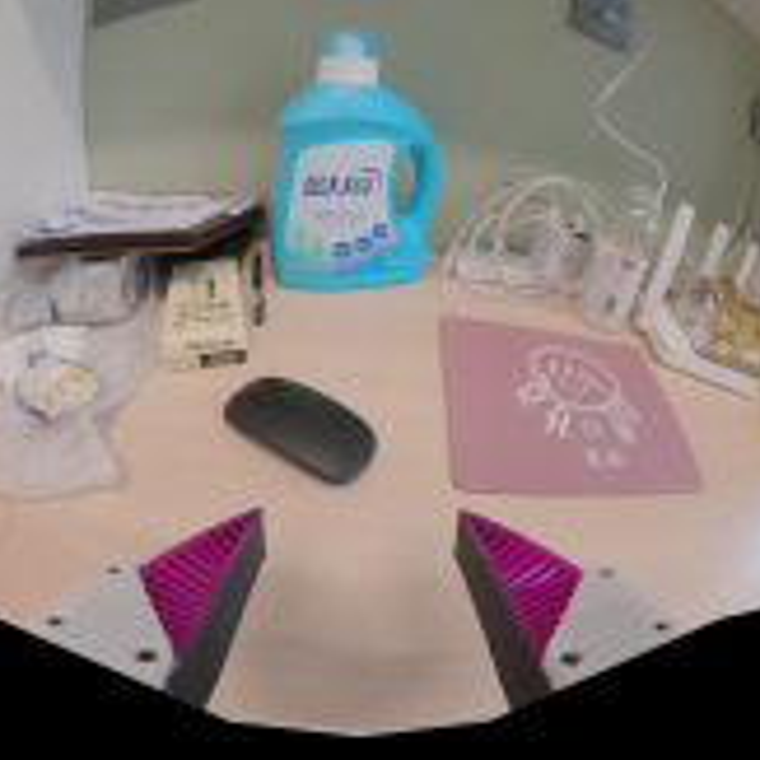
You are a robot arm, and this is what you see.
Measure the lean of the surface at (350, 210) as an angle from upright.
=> about 2°
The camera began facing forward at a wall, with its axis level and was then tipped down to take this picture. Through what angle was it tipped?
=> about 42°
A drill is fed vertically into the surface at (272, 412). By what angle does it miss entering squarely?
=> about 6°
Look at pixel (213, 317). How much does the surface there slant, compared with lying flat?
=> about 2°
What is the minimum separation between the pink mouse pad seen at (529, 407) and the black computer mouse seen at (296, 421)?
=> about 56 mm
